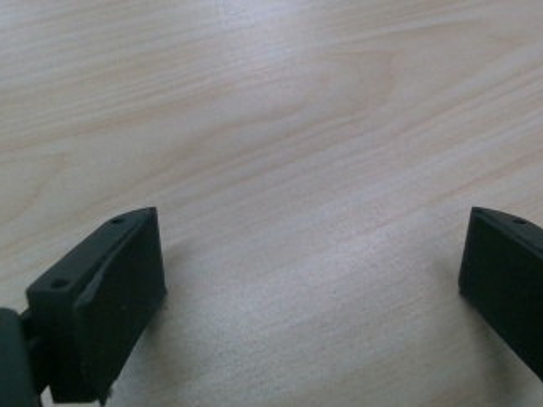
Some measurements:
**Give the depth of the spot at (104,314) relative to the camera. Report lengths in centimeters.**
6.7 centimeters

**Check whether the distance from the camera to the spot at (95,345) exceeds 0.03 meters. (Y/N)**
Y

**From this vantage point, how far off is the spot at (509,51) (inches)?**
6.0 inches

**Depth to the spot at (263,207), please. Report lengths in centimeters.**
12.1 centimeters

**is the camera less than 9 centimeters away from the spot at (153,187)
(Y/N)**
N

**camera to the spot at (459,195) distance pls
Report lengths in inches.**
4.8 inches

